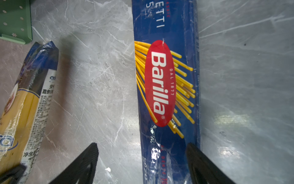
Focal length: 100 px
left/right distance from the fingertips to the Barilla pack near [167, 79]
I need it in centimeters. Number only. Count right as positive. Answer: 2.6
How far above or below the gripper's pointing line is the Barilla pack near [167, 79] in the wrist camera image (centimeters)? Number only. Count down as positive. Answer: -4.8
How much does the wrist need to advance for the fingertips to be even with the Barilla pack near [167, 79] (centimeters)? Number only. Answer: 3.6
